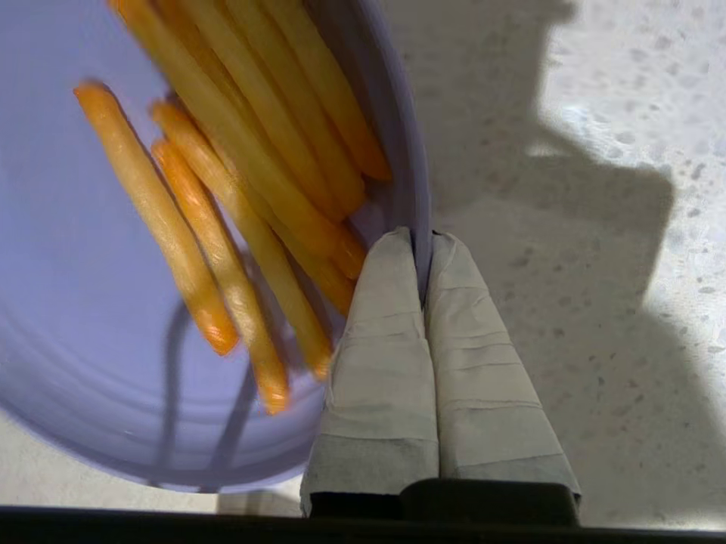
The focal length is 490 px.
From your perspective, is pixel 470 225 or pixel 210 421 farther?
pixel 210 421

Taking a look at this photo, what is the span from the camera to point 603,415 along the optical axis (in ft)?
0.50

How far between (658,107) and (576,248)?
0.04 metres

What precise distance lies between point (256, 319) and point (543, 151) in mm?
103

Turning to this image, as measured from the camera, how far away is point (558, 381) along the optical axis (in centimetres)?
15.1

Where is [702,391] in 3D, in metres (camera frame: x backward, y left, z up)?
(-0.141, -0.100, -0.035)

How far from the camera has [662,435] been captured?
0.15 metres

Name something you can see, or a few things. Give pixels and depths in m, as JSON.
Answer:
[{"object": "fries", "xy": [241, 190], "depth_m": 0.152}]

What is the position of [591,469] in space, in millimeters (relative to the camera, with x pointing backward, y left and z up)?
(-160, -76, -66)

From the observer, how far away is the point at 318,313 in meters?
0.16

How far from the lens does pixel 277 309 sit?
0.545ft

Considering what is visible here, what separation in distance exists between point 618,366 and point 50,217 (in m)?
0.20

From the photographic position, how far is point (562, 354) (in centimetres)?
14.8

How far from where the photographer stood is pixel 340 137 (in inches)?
5.59

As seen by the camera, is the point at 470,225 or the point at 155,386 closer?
the point at 470,225

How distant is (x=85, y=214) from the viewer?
18.0 centimetres

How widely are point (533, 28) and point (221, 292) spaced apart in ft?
0.40

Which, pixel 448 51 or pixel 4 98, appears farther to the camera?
pixel 4 98
